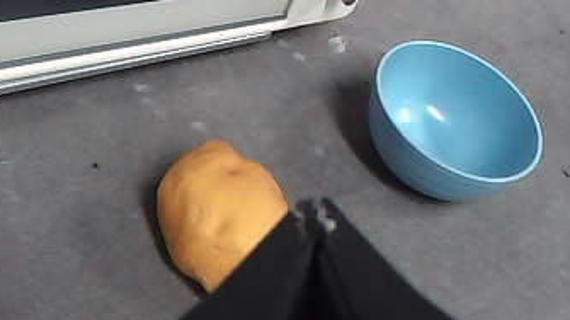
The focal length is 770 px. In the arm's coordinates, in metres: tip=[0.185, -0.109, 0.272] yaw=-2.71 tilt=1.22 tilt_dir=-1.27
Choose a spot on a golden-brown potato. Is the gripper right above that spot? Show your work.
Golden-brown potato: pixel (218, 211)
Going straight down, the gripper lands: below the image
Offset right in the image: about 0.023 m
Offset up in the image: about 0.173 m
Image right, in the arm's axes = (cos(yaw), sin(yaw)) = (cos(-2.71), sin(-2.71)) = (-0.908, -0.418)
Image up, in the arm's axes = (-sin(yaw), cos(yaw)) = (0.418, -0.908)
Move = offset right * image right + offset up * image up = 0.023 * (-0.908, -0.418) + 0.173 * (0.418, -0.908) = (0.051, -0.167) m
Goal = tip + move = (0.185, -0.109) + (0.051, -0.167) = (0.236, -0.276) m
Distance to move = sqrt(0.051^2 + (-0.167)^2) = 0.175 m
Lined up (within 0.02 m)? 0.175 >= 0.02, so no
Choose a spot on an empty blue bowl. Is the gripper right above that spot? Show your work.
Empty blue bowl: pixel (455, 121)
Going straight down, the gripper lands: below the image
Offset right in the image: about 0.194 m
Offset up in the image: about 0.320 m
Image right, in the arm's axes = (cos(yaw), sin(yaw)) = (cos(-2.71), sin(-2.71)) = (-0.908, -0.418)
Image up, in the arm's axes = (-sin(yaw), cos(yaw)) = (0.418, -0.908)
Move = offset right * image right + offset up * image up = 0.194 * (-0.908, -0.418) + 0.320 * (0.418, -0.908) = (-0.042, -0.372) m
Goal = tip + move = (0.185, -0.109) + (-0.042, -0.372) = (0.143, -0.481) m
Distance to move = sqrt((-0.042)^2 + (-0.372)^2) = 0.374 m
Lined up (within 0.02 m)? 0.374 >= 0.02, so no
